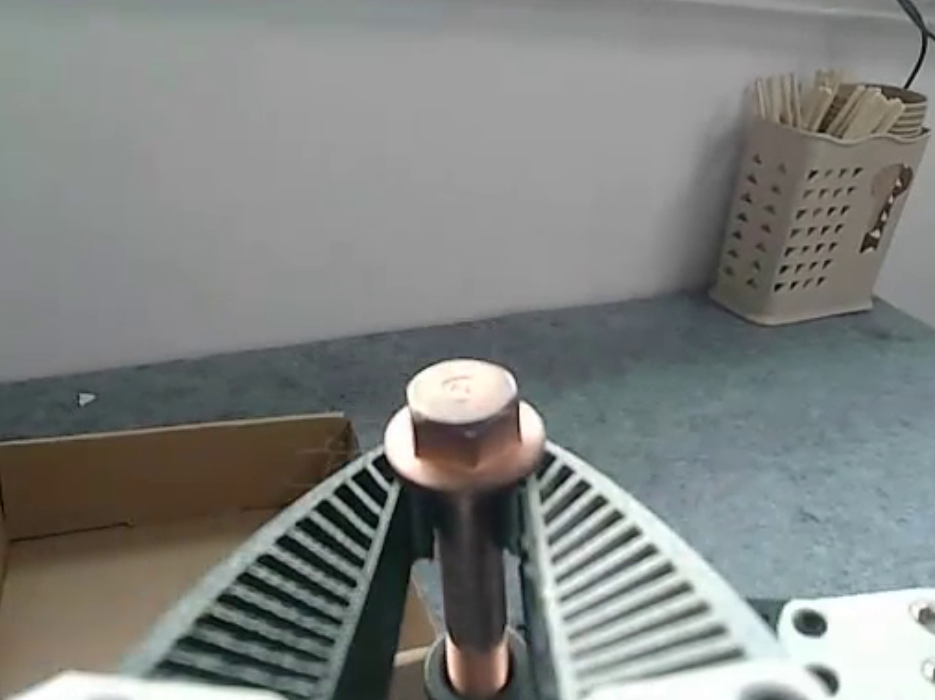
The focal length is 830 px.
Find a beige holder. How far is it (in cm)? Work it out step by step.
Position in the image: (819, 200)
Edges: (796, 320), (837, 139)
Apparent size = √((837 − 796)² + (320 − 139)²) = 186 px
Real size ≈ 15.4 cm
Depth = focal length × real size ÷ apparent size = 830 × 15.4 ÷ 186 = 68.7 cm
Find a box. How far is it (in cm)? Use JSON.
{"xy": [80, 527], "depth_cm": 37.7}
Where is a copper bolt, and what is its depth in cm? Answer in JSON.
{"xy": [462, 440], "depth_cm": 11.3}
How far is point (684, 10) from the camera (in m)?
0.611
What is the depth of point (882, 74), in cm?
75.6
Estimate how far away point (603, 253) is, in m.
0.673
